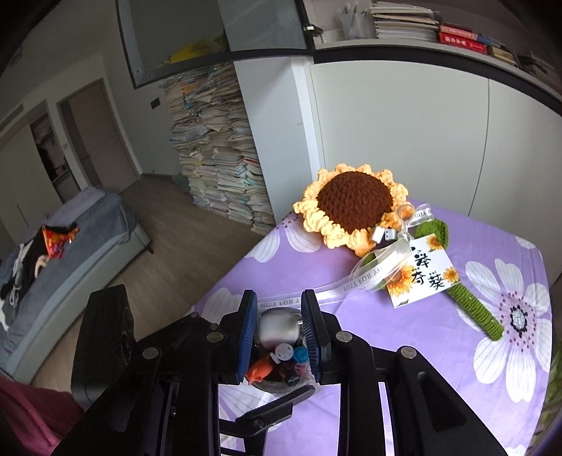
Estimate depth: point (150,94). 63.1in
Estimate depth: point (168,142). 78.1in
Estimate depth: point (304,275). 12.7in
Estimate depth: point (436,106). 14.4in
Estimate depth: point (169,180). 95.3in
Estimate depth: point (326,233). 12.8in
